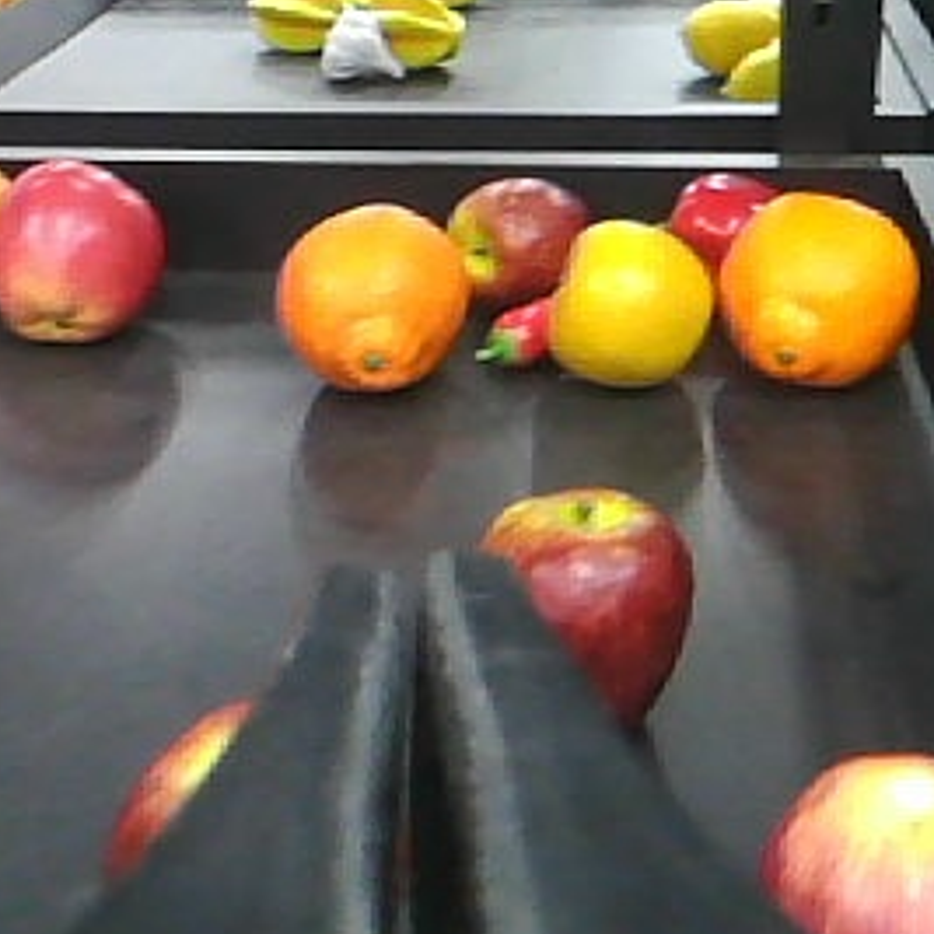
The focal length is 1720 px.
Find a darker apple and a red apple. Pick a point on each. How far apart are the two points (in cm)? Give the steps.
Darker apple: at (512, 229), depth: about 90.5 cm
Red apple: at (78, 246), depth: about 88.7 cm
Offset across the image: about 22.4 cm
Depth offset = 90.5 - 88.7 = 1.8 cm
Total distance = sqrt(offset across the image^2 + depth offset^2) = sqrt(22.4^2 + 1.8^2) = 22.5 cm
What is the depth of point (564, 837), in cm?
8.2
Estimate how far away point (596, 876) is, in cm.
7.8
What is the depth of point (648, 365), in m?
0.816
